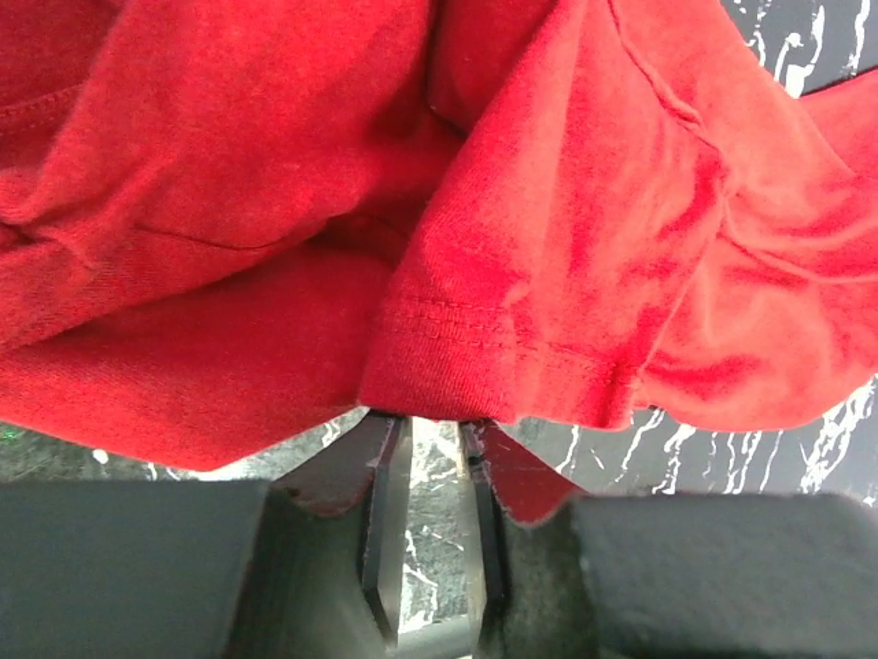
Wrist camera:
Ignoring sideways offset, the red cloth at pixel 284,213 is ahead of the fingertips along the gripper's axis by 1.2 inches.
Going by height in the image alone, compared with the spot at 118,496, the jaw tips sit higher.
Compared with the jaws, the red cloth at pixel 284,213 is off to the left.
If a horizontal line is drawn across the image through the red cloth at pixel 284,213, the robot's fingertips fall below it.
